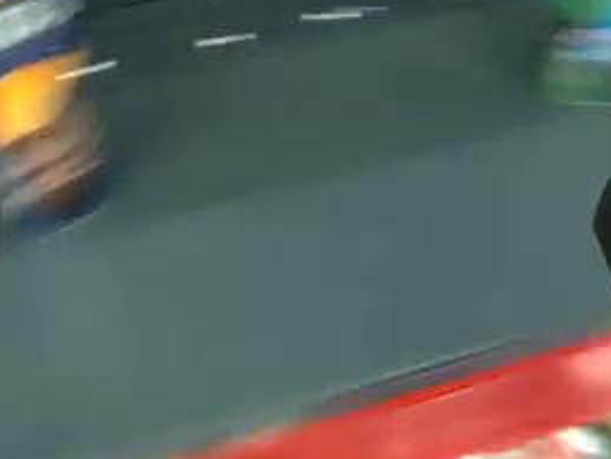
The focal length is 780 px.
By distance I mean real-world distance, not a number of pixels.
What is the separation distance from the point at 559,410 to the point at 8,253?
0.28m

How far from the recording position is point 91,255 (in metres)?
0.39

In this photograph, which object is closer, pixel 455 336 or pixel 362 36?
pixel 455 336

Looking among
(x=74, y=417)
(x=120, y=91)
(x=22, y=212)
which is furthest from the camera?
(x=120, y=91)

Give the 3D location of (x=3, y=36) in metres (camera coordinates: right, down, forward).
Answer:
(-0.133, -0.084, 0.332)

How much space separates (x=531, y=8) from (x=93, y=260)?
0.35m

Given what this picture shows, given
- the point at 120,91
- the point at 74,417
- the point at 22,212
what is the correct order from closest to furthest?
the point at 74,417
the point at 22,212
the point at 120,91

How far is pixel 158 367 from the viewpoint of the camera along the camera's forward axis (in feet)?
1.10

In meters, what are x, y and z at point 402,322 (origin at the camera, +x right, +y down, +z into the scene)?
(0.042, 0.041, 0.349)

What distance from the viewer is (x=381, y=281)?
0.37 meters

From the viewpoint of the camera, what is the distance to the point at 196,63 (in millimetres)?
523

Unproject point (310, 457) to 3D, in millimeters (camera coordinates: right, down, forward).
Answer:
(1, 91, 311)

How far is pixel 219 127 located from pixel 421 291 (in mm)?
173

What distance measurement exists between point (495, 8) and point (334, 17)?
11.4 cm

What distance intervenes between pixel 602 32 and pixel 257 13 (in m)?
0.21

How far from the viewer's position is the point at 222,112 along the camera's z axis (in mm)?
478

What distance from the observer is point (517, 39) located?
525 millimetres

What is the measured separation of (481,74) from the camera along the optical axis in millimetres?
496

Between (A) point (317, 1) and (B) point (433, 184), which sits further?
(A) point (317, 1)

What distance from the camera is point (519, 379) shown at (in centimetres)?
33.3

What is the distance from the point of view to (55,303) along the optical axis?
0.37 m
